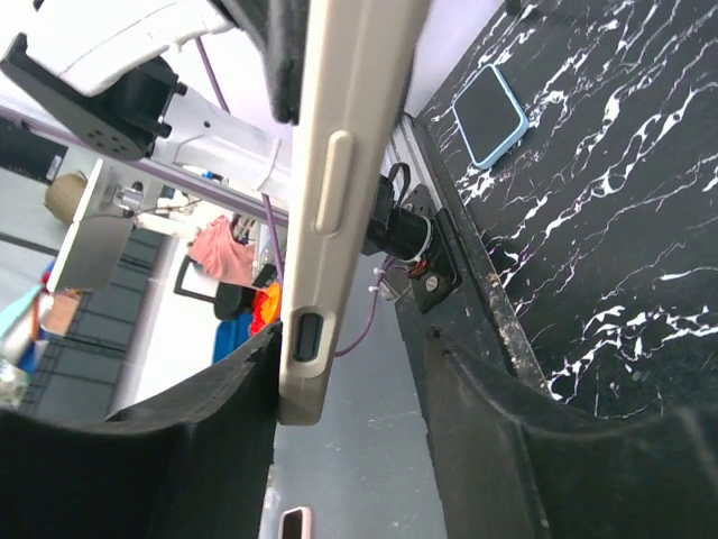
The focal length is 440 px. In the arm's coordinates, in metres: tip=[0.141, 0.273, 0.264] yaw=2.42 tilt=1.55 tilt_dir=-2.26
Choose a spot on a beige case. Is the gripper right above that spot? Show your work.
Beige case: at (362, 39)
Going straight down, the gripper lands at: (704, 455)
Error right in the image ≈ 0.088 m (as if seen from straight overhead; perspective puts the point's pixel left of the landing spot)
Error up in the image ≈ -0.023 m (as if seen from straight overhead; perspective puts the point's pixel above the landing spot)
Image right, in the arm's axes = (cos(yaw), sin(yaw)) = (cos(2.42), sin(2.42)) = (-0.751, 0.661)
Image up, in the arm's axes = (-sin(yaw), cos(yaw)) = (-0.661, -0.751)
Move = error right × image right + error up × image up = 0.088 × (-0.751, 0.661) + (-0.023) × (-0.661, -0.751) = (-0.051, 0.075) m
Target = tip + move = (0.141, 0.273) + (-0.051, 0.075) = (0.090, 0.348) m
Length of the move = √((-0.051)² + 0.075²) = 0.091 m
Lined up (within 0.02 m)? 0.091 ≥ 0.02, so no
